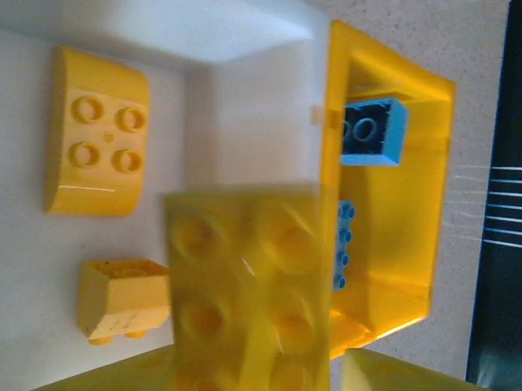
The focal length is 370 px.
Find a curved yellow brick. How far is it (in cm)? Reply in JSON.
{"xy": [100, 142], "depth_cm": 13.4}
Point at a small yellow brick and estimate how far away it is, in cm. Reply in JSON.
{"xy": [123, 298], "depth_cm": 13.8}
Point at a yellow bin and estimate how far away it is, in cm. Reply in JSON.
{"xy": [437, 189], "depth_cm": 21.5}
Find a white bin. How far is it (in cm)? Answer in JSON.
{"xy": [242, 104], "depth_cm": 15.0}
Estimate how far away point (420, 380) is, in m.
0.071
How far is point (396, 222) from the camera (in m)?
0.232
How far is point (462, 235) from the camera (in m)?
0.476
